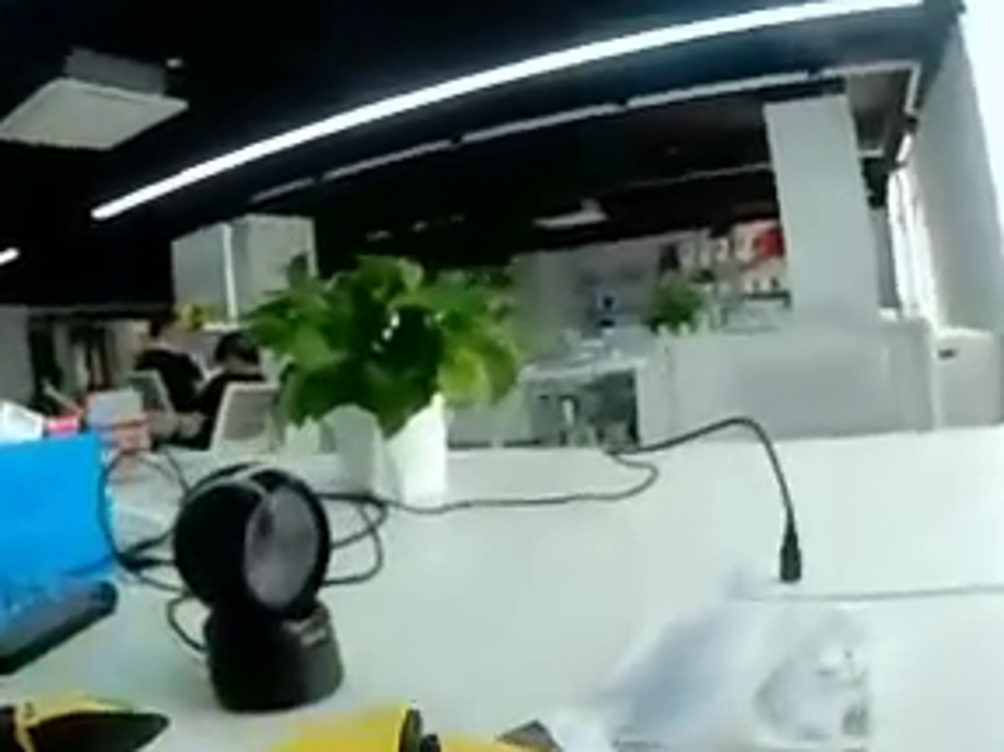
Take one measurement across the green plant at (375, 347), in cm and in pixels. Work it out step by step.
Actual span ≈ 27.9 cm
Edge pixels: (286, 366), (508, 320)
Span in pixels = √((508 - 286)² + (366 - 320)²) = 227 px
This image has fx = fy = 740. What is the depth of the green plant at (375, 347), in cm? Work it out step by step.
Depth = focal length · actual span / span in pixels = 740 · 27.9 / 227 = 91.0 cm
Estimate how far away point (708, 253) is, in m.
5.47
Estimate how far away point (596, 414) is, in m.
4.13
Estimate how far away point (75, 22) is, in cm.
302.4
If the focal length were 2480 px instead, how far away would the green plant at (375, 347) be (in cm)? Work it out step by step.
Depth = focal length · actual span / span in pixels = 2480 · 27.9 / 227 = 304.8 cm
